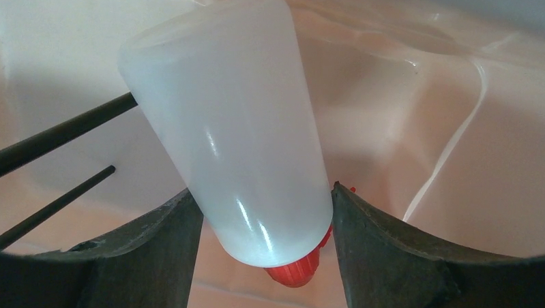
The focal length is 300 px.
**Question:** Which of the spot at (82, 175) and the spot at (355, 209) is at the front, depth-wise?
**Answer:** spot at (355, 209)

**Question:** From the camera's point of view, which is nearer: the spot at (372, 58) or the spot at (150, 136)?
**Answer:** spot at (372, 58)

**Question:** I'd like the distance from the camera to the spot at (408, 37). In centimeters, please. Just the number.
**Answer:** 15.4

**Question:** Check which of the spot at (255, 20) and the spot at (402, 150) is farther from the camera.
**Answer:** spot at (402, 150)

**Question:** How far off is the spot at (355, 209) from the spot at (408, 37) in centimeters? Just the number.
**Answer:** 10.3

